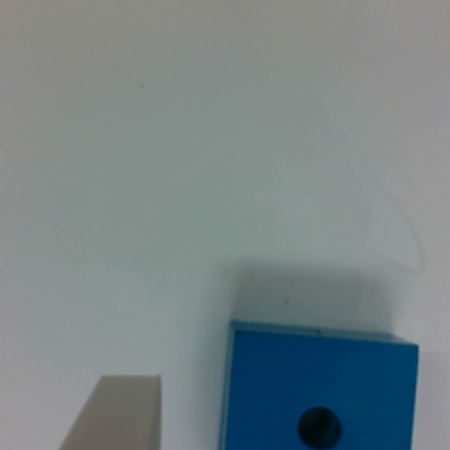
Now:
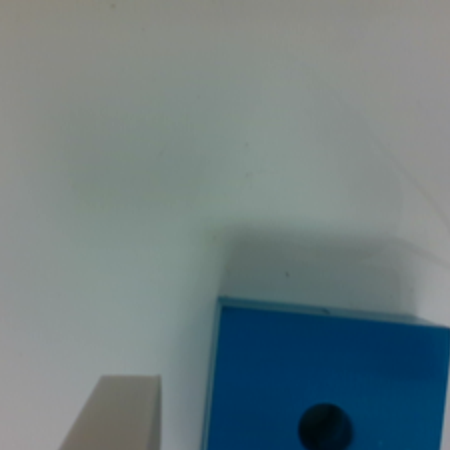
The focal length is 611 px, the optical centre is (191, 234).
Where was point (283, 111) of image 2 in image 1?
[281, 168]
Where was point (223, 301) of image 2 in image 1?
[235, 324]
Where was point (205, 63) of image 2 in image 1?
[217, 131]
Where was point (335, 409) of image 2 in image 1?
[327, 411]
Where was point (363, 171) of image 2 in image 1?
[347, 216]
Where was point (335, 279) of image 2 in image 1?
[326, 304]
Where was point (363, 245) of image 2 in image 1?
[348, 276]
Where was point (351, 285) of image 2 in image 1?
[339, 309]
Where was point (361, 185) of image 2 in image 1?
[345, 227]
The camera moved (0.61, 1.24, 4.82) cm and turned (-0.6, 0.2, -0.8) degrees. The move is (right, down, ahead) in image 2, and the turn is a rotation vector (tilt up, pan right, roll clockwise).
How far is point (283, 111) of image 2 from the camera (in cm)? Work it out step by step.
Same point in image 1: (281, 168)
Lens distortion: small
Corrected for the turn = (281, 168) rotated by (0.6, -0.2, 0.8) degrees = (280, 163)
Disparity in y = 163 − 111 = 52 px
Pixels from centre = 163 − 234 = -71 px
Depth = (focal length × move down − pixels from centre × move ahead) ÷ disparity = (611 × 1.24 − (-71) × 4.82) ÷ 52 = (757.64 − (-342.22)) ÷ 52 = 1099.86 ÷ 52 = 21.2 cm
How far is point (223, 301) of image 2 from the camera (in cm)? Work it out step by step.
Same point in image 1: (235, 324)
Lens distortion: small
Corrected for the turn = (235, 324) rotated by (0.6, -0.2, 0.8) degrees = (232, 318)
Disparity in y = 318 − 301 = 17 px
Pixels from centre = 318 − 234 = 84 px
Depth = (focal length × move down − pixels from centre × move ahead) ÷ disparity = (611 × 1.24 − 84 × 4.82) ÷ 17 = (757.64 − 404.88) ÷ 17 = 352.76 ÷ 17 = 20.8 cm
